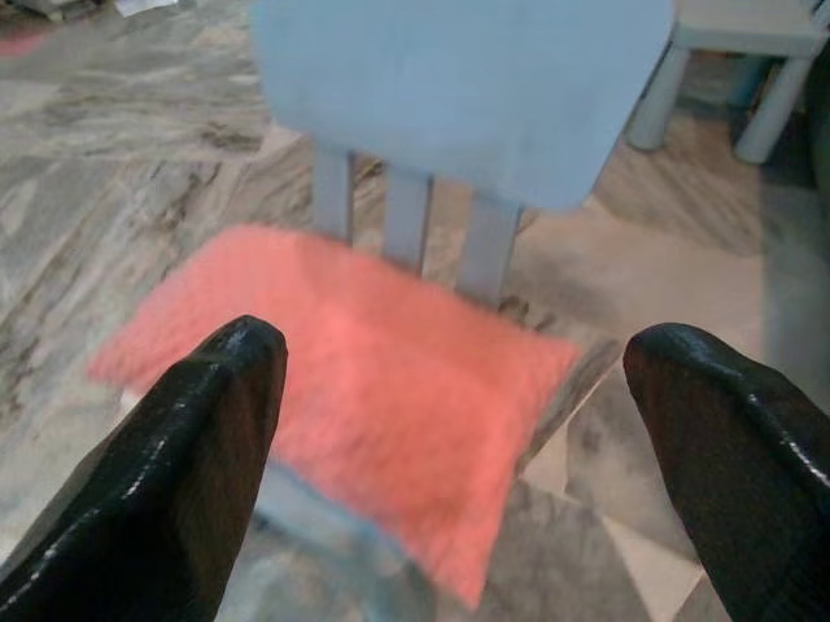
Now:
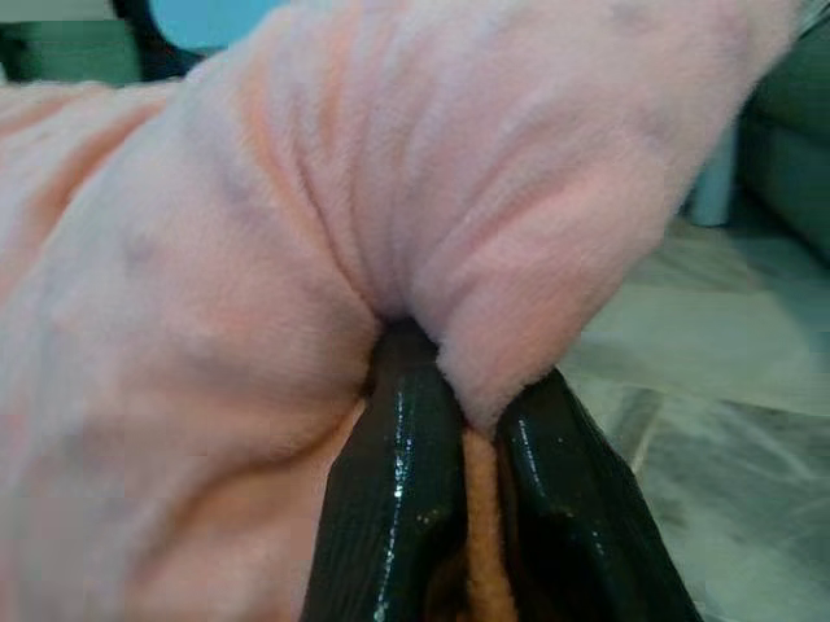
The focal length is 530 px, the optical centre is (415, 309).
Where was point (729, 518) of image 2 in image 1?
[628, 454]
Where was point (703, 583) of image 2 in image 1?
[591, 493]
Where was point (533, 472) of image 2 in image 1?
on the gripper
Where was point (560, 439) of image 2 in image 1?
on the gripper
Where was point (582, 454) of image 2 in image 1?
on the gripper
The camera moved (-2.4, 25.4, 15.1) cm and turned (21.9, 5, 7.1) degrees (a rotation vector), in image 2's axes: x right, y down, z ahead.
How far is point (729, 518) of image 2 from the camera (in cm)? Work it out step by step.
Match in image 1: (628, 454)
Lens distortion: small
Without the rotation = (628, 454) rotated by (-21.9, -5, -7.1) degrees = (643, 668)
Disparity in y = 668 - 518 = 150 px
Pixels from centre = 668 - 309 = 359 px
Depth = (focal length × move down - pixels from centre × move ahead) / disparity = (530 × 25.4 - 359 × 15.1) / 150 = (13462 - 5420.9) / 150 = 8041.1 / 150 = 53.6 cm
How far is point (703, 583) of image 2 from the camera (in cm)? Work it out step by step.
Match in image 1: (591, 493)
Lens distortion: small
Without the rotation = (591, 493) rotated by (-21.9, -5, -7.1) degrees = (615, 730)
Disparity in y = 730 - 583 = 147 px
Pixels from centre = 730 - 309 = 421 px
Depth = (focal length × move down - pixels from centre × move ahead) / disparity = (530 × 25.4 - 421 × 15.1) / 147 = (13462 - 6357.1) / 147 = 7104.9 / 147 = 48.3 cm
